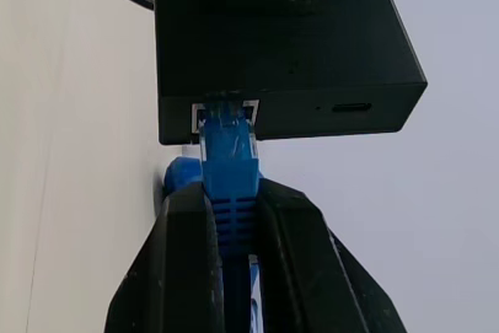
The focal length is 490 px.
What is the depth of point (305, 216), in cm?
7.6
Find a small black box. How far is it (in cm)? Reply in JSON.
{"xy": [330, 66], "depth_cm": 10.3}
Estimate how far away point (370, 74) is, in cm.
10.3
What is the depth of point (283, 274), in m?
0.07
